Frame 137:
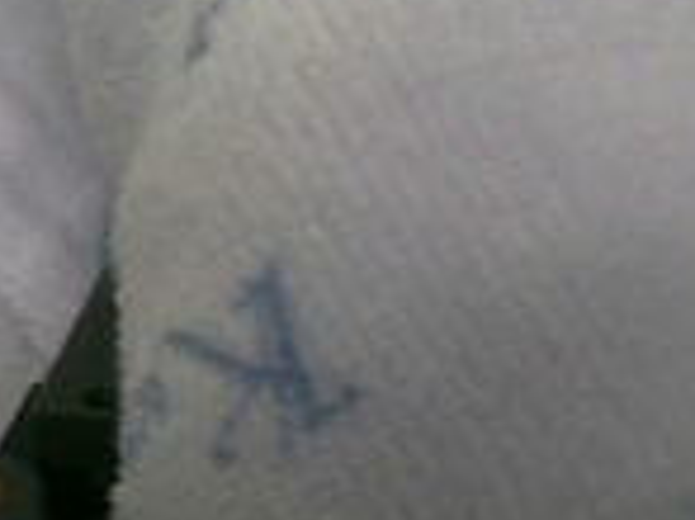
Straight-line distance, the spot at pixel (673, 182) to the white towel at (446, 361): 1.9 centimeters.
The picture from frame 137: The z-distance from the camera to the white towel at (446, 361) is 6.4 centimeters.
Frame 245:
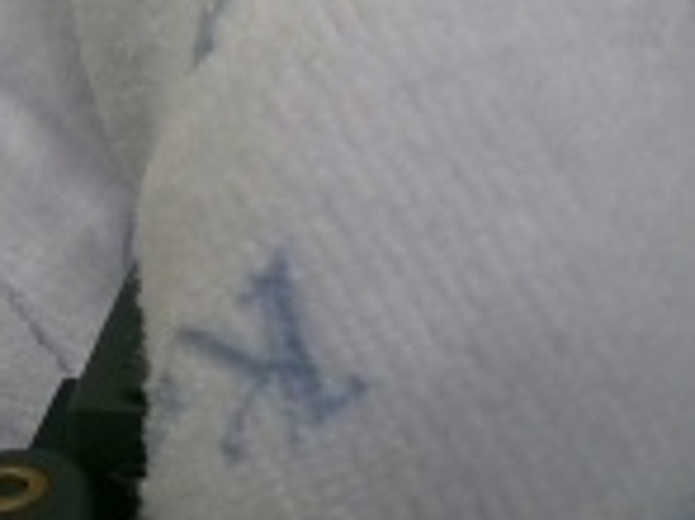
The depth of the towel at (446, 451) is 6.2 centimeters.
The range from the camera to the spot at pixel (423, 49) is 6.6 centimeters.
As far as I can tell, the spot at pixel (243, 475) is 6.5 centimeters from the camera.
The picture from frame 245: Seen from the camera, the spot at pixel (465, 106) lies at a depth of 6.5 centimeters.
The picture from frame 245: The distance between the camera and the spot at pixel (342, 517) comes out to 6.3 centimeters.
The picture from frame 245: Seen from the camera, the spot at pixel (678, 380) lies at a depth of 6.5 centimeters.
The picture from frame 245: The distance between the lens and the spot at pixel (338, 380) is 6.3 centimeters.
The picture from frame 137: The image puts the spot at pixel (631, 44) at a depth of 7.0 centimeters.
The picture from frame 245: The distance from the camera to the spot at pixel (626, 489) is 6.3 centimeters.
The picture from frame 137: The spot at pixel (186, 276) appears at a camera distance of 6.8 centimeters.
